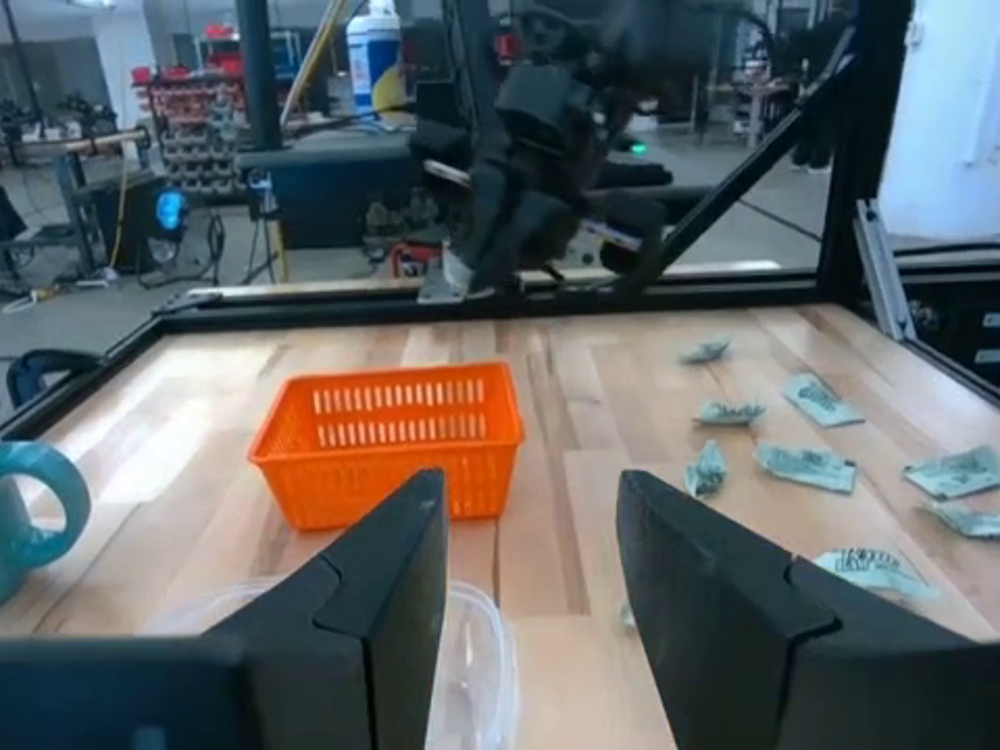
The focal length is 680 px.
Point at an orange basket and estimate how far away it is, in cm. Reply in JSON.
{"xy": [363, 428], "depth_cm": 46.9}
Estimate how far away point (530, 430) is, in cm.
49.1
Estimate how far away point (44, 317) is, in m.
3.351
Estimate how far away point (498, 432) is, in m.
0.440
